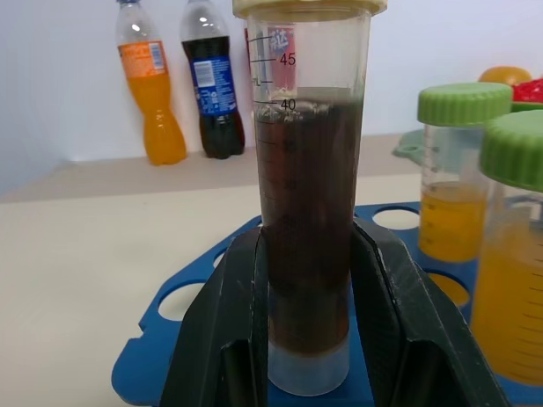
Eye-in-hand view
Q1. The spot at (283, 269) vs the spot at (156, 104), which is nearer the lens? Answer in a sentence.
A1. Out of the spot at (283, 269) and the spot at (156, 104), closest to the camera is the spot at (283, 269).

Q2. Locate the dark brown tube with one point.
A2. (306, 221)

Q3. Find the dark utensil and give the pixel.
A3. This photo doesn't show any dark utensil.

